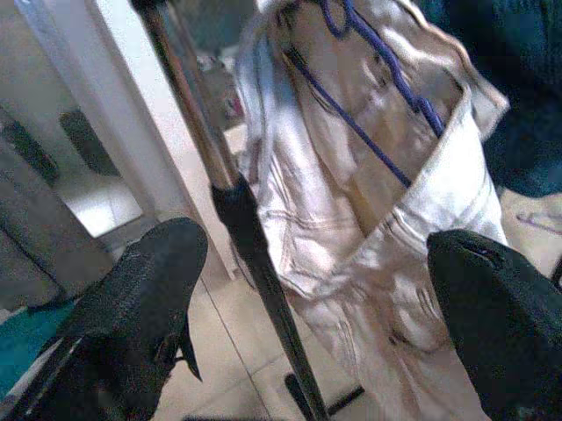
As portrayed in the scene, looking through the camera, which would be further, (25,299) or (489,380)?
(25,299)

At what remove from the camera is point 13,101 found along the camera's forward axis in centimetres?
90.9

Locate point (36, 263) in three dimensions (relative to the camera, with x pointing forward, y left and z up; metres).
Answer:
(0.936, 0.656, -0.141)

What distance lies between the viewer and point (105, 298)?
60 mm

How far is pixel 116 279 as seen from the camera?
0.07 meters

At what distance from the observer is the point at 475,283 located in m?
0.08

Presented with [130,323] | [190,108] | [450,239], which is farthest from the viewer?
[190,108]

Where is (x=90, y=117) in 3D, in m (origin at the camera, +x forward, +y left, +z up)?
(0.998, 0.545, 0.260)

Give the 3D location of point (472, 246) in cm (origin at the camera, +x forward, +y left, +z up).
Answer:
(8.5, -4.5, -0.9)

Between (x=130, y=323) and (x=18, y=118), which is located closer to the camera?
(x=130, y=323)

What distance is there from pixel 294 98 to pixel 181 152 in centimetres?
56.1

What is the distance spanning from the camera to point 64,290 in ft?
3.32

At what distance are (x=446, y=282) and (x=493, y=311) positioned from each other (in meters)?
0.02

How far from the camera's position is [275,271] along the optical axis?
27.5 centimetres

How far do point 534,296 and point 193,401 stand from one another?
0.94 metres

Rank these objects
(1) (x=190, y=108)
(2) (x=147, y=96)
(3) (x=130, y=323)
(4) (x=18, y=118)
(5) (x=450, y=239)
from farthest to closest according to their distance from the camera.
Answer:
(4) (x=18, y=118) → (2) (x=147, y=96) → (1) (x=190, y=108) → (5) (x=450, y=239) → (3) (x=130, y=323)

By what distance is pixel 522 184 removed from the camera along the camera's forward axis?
498mm

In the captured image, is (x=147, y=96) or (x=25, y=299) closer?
(x=147, y=96)

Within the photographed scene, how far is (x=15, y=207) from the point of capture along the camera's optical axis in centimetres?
85.3

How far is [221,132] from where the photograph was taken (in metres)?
0.22

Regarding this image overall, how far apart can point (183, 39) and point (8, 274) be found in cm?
99.3

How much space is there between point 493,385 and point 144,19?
191 mm

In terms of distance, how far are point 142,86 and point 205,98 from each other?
0.58m
